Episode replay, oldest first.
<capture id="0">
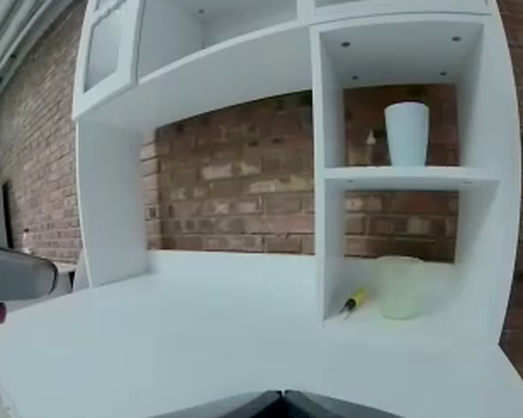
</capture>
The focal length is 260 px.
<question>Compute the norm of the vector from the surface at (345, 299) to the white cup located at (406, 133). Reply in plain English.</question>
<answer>Just about 0.329 m.</answer>
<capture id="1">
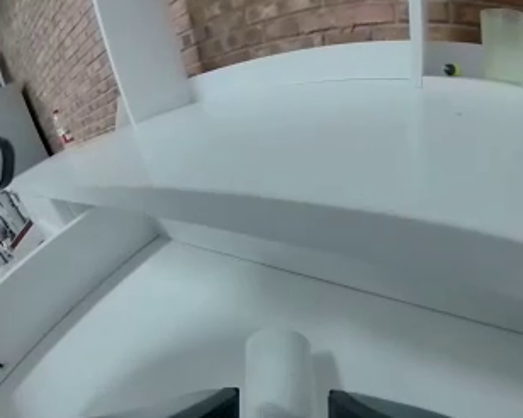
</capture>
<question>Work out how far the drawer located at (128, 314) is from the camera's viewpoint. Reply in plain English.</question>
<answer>0.223 m or so.</answer>
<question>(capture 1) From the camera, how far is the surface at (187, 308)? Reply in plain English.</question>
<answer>Approximately 0.214 m.</answer>
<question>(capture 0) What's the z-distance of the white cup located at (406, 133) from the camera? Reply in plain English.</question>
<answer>I'd say 0.409 m.</answer>
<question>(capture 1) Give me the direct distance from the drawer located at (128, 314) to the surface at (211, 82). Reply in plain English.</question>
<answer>About 0.761 m.</answer>
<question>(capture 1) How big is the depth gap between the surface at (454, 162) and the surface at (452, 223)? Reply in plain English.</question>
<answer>Close to 0.028 m.</answer>
